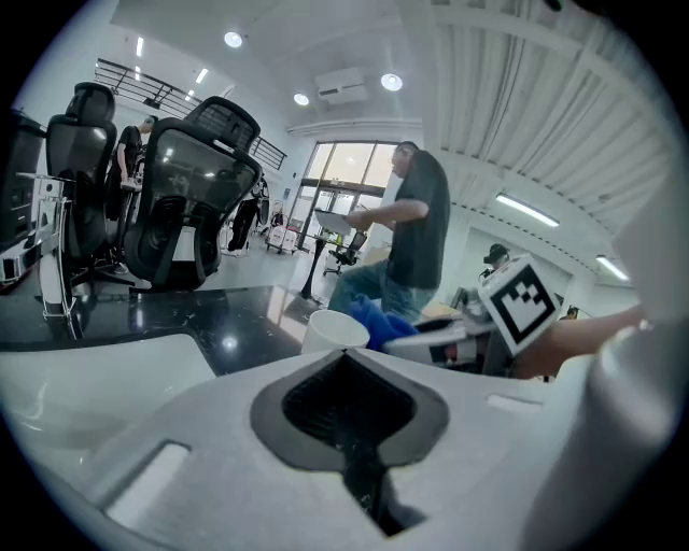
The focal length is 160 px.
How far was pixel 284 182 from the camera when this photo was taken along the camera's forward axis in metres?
5.093

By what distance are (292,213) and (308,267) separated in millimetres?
2983

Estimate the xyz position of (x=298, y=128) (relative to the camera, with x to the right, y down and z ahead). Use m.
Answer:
(-1.536, -4.875, 4.275)

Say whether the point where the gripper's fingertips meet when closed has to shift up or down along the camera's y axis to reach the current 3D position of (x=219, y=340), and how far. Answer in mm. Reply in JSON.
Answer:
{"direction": "down", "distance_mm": 45}

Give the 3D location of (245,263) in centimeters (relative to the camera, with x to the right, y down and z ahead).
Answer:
(-157.5, -16.2, 236.5)

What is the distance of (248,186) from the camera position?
657 millimetres

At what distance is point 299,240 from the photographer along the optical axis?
4.821 m

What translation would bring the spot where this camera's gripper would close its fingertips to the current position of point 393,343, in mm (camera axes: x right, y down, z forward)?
(48, 27, 62)

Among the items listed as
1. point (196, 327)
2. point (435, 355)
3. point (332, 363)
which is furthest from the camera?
point (196, 327)

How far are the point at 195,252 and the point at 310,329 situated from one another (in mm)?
769

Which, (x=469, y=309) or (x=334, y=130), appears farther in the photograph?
(x=334, y=130)

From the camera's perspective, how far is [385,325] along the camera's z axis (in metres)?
0.191

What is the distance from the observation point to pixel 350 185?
15.292ft

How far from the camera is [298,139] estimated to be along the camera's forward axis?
4779 mm

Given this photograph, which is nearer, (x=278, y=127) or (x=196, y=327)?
(x=196, y=327)

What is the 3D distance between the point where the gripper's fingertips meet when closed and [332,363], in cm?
2.5

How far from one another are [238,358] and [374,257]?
13.163ft

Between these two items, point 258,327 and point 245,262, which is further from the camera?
point 245,262

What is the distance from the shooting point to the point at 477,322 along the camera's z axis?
125 millimetres

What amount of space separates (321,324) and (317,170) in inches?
242.24

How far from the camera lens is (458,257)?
343.9 centimetres

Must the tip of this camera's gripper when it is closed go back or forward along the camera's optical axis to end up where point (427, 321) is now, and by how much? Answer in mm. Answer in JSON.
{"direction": "forward", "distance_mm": 97}

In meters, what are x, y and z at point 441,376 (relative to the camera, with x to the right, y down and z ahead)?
(0.049, 0.051, 0.066)

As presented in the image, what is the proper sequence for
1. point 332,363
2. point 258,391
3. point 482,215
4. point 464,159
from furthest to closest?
point 482,215 > point 464,159 > point 332,363 > point 258,391

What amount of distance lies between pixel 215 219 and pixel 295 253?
155.87 inches

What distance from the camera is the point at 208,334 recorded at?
0.192 m

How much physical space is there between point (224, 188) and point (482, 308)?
0.896 metres
